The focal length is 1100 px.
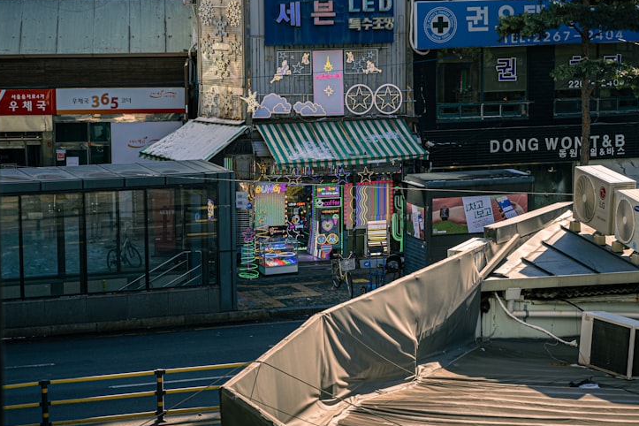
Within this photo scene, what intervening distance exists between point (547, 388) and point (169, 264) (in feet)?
53.1

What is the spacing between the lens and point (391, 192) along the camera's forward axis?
31.7m

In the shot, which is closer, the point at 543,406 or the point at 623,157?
the point at 543,406

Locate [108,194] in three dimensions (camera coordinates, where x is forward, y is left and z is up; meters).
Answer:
(24.24, 4.63, 0.40)

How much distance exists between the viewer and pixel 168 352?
22575mm

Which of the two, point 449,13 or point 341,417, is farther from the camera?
point 449,13

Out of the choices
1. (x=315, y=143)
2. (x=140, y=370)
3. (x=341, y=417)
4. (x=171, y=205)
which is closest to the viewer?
(x=341, y=417)

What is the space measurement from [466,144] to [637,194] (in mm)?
20844

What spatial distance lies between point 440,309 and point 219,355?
39.1 ft

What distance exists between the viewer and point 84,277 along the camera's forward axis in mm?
24444

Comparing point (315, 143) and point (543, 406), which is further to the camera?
point (315, 143)

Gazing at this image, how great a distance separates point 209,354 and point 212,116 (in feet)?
40.0

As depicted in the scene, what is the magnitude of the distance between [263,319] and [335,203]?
6263 millimetres

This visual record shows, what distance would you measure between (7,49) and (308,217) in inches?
448

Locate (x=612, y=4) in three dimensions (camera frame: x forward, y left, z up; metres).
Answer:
(28.80, -7.67, 5.46)

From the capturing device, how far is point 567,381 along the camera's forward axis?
10475 mm

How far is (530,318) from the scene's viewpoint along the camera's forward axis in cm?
1178

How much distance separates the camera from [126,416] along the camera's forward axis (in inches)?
704

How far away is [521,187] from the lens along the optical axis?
28.1 m

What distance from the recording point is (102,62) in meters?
35.5

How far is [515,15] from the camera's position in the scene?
32.0m

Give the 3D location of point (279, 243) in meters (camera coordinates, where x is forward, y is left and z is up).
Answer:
(30.78, 1.11, -0.85)

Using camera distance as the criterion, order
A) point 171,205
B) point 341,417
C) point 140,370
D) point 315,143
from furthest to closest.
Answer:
1. point 315,143
2. point 171,205
3. point 140,370
4. point 341,417
